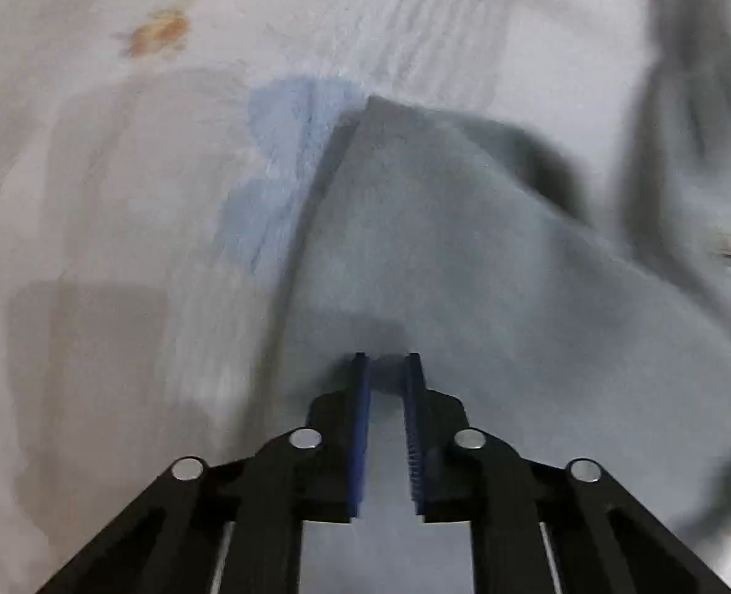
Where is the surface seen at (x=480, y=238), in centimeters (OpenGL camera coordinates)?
(3.6, 1.8, -11.5)

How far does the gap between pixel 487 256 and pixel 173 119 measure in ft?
0.376

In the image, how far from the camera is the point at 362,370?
0.354ft

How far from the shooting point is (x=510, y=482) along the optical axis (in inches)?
2.47

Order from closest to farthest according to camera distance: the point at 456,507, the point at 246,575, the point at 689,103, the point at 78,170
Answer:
1. the point at 246,575
2. the point at 456,507
3. the point at 78,170
4. the point at 689,103

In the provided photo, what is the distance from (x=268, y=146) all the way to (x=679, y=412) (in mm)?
197

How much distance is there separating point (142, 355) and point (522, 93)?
16.7 cm

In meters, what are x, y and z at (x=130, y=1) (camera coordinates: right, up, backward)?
(-0.103, 0.121, -0.100)

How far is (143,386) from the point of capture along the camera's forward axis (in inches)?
4.35

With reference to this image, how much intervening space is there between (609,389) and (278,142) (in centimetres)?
14.6

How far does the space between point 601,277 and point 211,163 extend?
0.140 m

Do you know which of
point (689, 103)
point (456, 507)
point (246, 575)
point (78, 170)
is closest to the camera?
point (246, 575)

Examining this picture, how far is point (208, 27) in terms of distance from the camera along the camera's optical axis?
10.7 centimetres

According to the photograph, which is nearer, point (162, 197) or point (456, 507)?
point (456, 507)

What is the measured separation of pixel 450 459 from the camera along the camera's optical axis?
0.245ft

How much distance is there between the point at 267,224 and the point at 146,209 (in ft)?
0.141

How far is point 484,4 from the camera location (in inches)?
4.71

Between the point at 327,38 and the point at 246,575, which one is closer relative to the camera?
the point at 246,575

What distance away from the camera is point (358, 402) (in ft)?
0.312

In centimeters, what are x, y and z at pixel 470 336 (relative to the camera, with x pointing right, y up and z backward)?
(3.3, -1.3, -11.8)

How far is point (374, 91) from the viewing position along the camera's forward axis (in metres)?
0.115

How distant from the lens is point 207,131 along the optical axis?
0.357 feet
